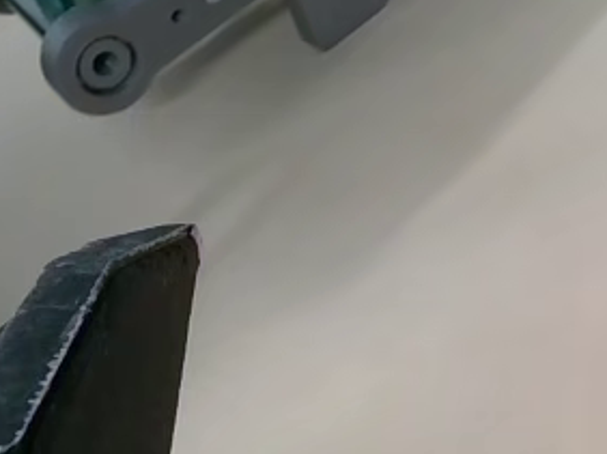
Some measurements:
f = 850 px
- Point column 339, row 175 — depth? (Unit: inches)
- 11.2 inches
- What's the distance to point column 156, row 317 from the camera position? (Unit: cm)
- 8.9 centimeters
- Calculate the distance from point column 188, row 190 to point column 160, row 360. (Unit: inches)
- 8.5 inches
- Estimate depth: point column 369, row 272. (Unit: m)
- 0.257 meters
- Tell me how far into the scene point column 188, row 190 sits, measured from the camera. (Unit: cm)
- 30.3 centimeters
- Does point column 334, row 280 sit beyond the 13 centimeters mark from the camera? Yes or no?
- yes
